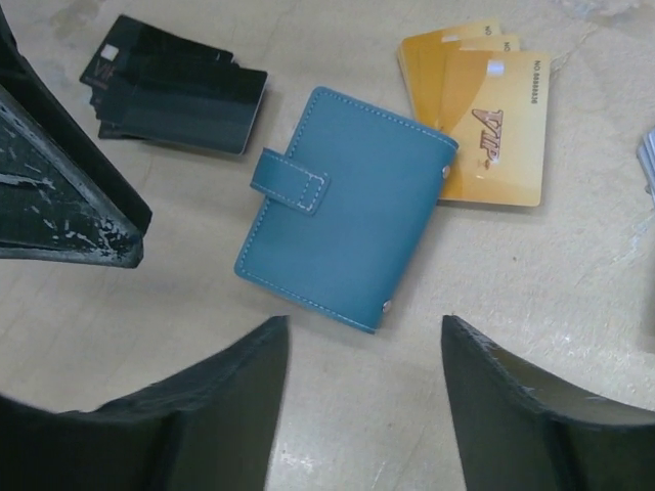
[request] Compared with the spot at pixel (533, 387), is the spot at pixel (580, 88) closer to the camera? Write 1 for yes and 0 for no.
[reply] 0
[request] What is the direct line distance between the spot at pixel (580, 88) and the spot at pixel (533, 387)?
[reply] approximately 207 millimetres
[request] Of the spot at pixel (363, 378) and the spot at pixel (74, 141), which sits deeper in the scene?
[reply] the spot at pixel (363, 378)
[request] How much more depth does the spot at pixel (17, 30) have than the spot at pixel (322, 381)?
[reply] approximately 117 millimetres
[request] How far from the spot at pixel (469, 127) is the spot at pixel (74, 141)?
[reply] approximately 178 millimetres
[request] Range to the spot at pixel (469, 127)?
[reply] approximately 226 millimetres
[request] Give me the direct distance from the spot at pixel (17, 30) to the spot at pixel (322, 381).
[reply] approximately 339 millimetres
